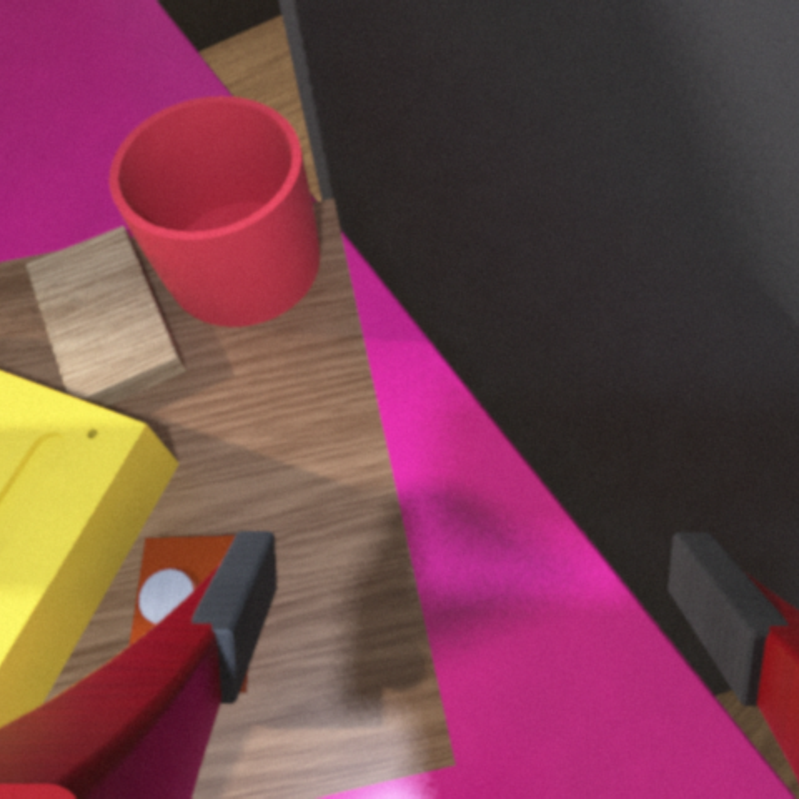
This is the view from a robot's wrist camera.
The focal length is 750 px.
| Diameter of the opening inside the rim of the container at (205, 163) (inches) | 3.7 |
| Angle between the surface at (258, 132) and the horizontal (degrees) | 90 |
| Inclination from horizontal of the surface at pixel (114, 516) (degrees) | 90 |
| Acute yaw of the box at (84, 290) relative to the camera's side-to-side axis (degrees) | 64 |
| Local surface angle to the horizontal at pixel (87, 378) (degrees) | 0 |
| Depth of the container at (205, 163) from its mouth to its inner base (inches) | 3.1 |
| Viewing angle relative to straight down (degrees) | 28 |
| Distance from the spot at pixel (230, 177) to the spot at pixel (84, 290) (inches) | 4.5 |
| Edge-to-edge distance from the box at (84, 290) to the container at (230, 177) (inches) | 0.3 |
